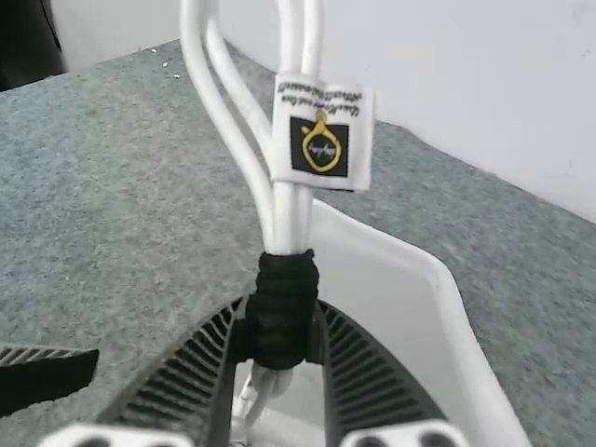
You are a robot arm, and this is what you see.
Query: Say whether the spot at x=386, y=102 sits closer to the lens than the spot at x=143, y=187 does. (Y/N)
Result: N
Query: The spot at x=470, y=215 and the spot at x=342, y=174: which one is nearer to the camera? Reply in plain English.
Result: Closer: the spot at x=342, y=174
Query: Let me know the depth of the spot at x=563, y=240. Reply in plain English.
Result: It's 341mm away.
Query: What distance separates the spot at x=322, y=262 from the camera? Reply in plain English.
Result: Approximately 314mm.
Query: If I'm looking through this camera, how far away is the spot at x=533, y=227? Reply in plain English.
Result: Around 349mm.
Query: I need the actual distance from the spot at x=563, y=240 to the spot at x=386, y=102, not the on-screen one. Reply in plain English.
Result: Estimated: 216mm.
